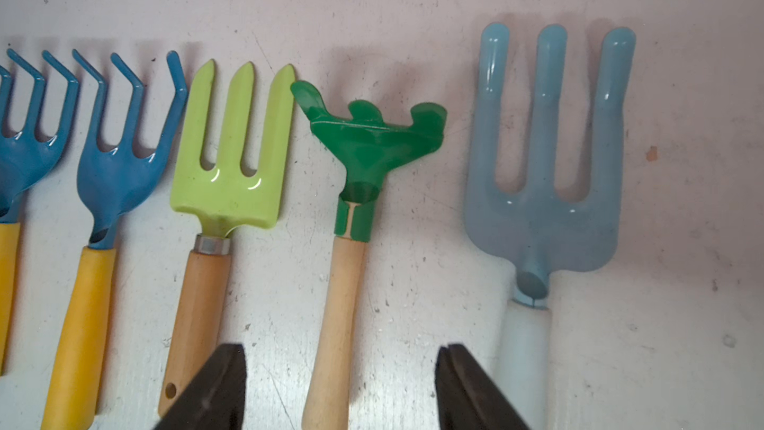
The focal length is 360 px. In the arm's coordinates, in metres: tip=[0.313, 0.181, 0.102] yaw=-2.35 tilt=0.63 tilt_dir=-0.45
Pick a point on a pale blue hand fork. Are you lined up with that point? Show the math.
Pale blue hand fork: at (532, 228)
Spot straight below the gripper: (394, 292)
Error right in the image ~ 0.064 m
Error up in the image ~ 0.032 m
Image right, in the arm's axes = (cos(yaw), sin(yaw)) = (cos(-2.35), sin(-2.35)) = (-0.703, -0.711)
Image up, in the arm's axes = (-sin(yaw), cos(yaw)) = (0.711, -0.703)
Move = error right * image right + error up * image up = 0.064 * (-0.703, -0.711) + 0.032 * (0.711, -0.703) = (-0.022, -0.068) m
Target = tip + move = (0.313, 0.181) + (-0.022, -0.068) = (0.291, 0.113) m
Distance to move = sqrt((-0.022)**2 + (-0.068)**2) = 0.071 m
Lined up (within 0.02 m)? 0.071 >= 0.02, so no
